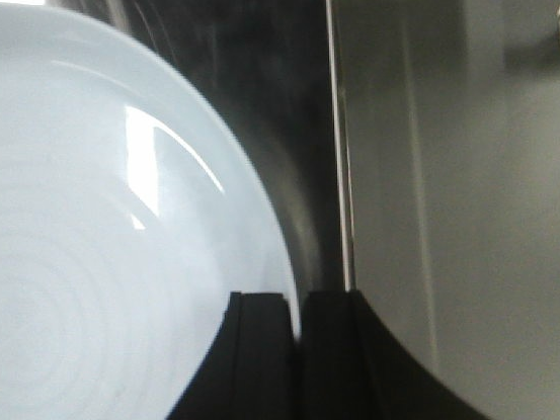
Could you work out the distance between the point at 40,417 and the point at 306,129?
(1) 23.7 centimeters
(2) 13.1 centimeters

(2) 13.1 centimeters

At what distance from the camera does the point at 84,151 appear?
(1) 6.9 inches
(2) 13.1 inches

(1) 6.9 inches

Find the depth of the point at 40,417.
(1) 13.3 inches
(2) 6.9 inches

(2) 6.9 inches

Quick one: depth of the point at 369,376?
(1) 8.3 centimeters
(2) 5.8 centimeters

(1) 8.3 centimeters

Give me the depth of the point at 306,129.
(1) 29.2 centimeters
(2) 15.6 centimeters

(2) 15.6 centimeters

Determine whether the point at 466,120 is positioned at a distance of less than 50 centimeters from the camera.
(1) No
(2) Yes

(1) No

